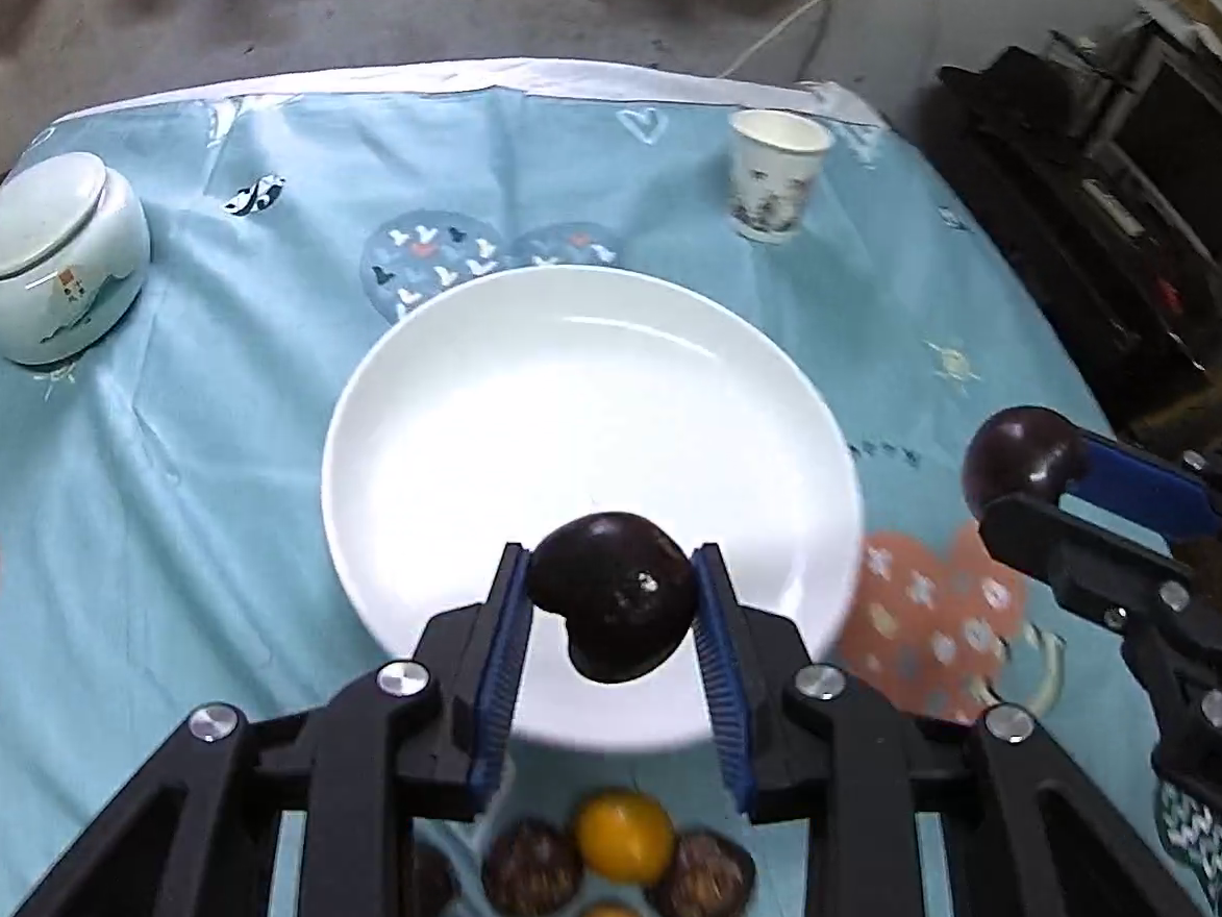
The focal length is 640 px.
In image coordinates where y increases downward, which object has the smaller y value: the dark plum or the paper cup?
A. the dark plum
B. the paper cup
B
After setting the jaws for the paper cup and then reaching for the dark plum, is the jaw gap too narrow or too wide?
A. too narrow
B. too wide
B
When resizing the outline of the paper cup to match the dark plum, would a scale factor above 1 be an error?
A. yes
B. no
A
